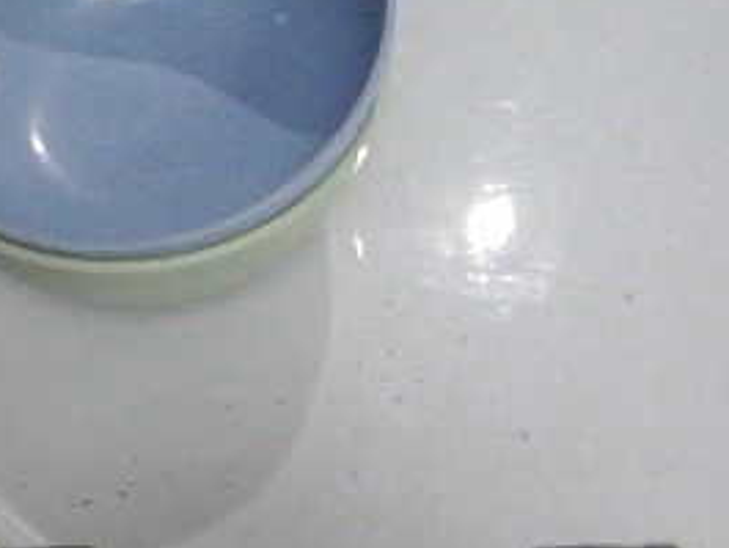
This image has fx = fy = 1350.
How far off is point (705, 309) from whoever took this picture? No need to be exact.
39 centimeters
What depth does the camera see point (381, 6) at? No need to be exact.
33 centimeters
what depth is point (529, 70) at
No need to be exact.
42 centimeters
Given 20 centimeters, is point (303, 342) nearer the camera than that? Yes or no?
no
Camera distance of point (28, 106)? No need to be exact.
38 centimeters
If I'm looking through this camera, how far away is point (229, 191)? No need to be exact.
37 centimeters
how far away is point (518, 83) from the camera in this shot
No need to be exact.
42 centimeters
